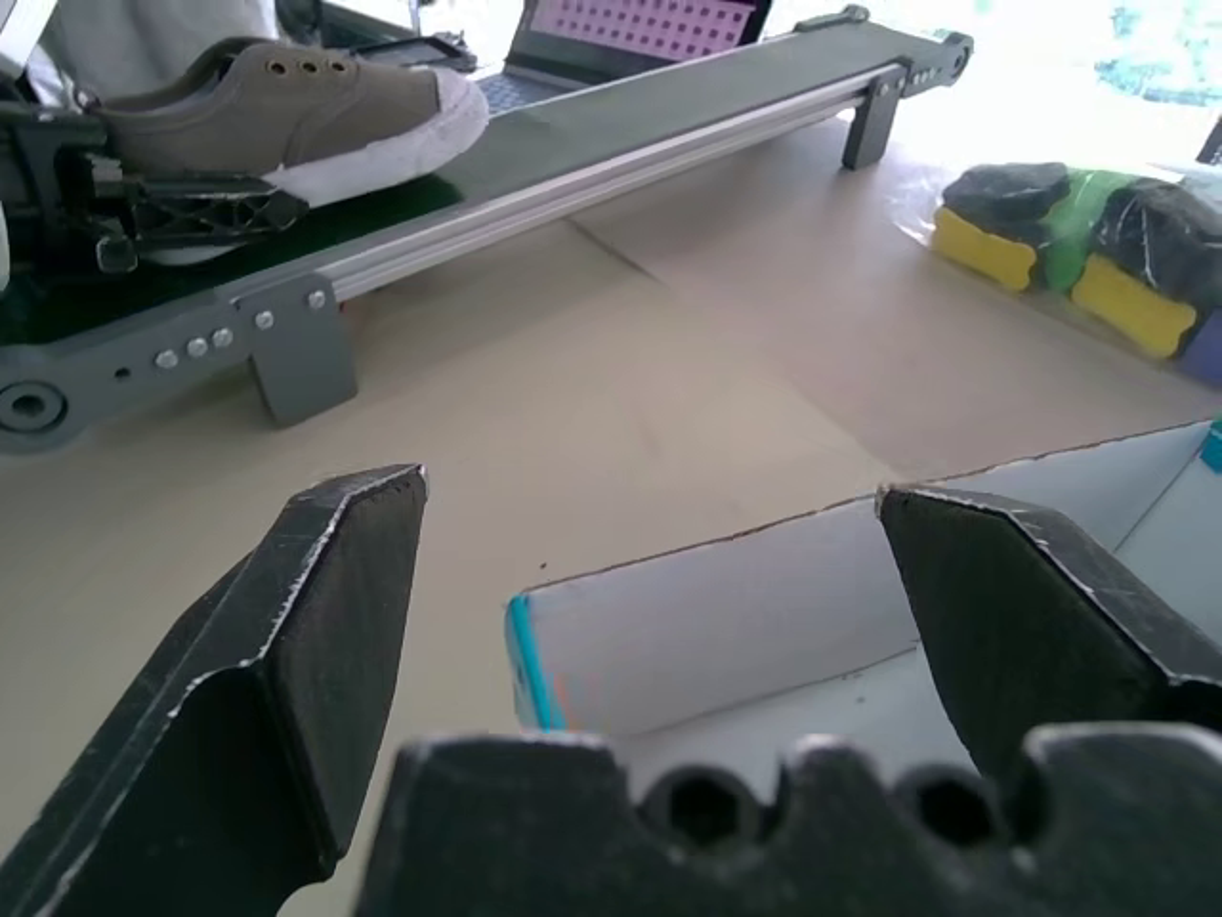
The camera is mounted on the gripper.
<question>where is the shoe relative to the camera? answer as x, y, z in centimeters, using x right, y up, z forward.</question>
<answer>(-11.5, 14.2, 31.9)</answer>
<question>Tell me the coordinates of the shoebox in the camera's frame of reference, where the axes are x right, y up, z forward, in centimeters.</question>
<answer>(3.7, -5.4, 21.2)</answer>
